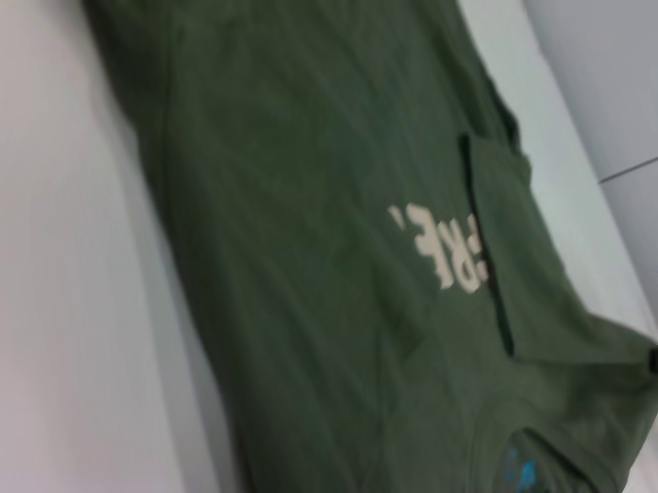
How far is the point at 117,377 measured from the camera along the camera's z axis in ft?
0.620

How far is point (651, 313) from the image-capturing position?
815mm

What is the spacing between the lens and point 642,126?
0.866 m

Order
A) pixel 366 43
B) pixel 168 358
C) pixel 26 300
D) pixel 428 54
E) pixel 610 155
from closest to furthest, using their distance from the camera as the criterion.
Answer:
pixel 26 300
pixel 168 358
pixel 366 43
pixel 428 54
pixel 610 155

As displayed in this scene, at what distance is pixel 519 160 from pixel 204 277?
39.5 centimetres

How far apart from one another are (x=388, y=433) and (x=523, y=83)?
0.577 metres

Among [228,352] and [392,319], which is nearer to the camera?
[228,352]

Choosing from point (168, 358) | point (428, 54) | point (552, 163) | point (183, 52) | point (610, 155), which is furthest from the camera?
point (610, 155)

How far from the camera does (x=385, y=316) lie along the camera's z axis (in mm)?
308

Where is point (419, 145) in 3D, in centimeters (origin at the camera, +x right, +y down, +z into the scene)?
(6.6, -7.2, 42.3)

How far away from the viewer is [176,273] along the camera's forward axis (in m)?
0.222

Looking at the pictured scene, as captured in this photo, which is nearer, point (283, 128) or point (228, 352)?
point (228, 352)

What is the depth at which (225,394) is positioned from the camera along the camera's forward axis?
0.220 metres

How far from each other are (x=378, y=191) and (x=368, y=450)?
0.149 metres

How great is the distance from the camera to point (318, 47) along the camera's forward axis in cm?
36.1

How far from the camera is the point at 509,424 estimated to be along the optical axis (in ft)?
1.232

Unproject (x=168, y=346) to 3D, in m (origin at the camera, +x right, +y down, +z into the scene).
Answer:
(-0.051, 0.032, 0.207)

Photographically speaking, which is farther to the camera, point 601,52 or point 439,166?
point 601,52

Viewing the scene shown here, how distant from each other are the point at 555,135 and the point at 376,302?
0.553m

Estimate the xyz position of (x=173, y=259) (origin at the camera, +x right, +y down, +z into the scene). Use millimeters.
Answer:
(-53, 3, 224)

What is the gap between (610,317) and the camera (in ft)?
2.131

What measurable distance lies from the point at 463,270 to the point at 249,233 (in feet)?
0.659

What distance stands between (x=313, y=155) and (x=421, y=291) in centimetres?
9.8
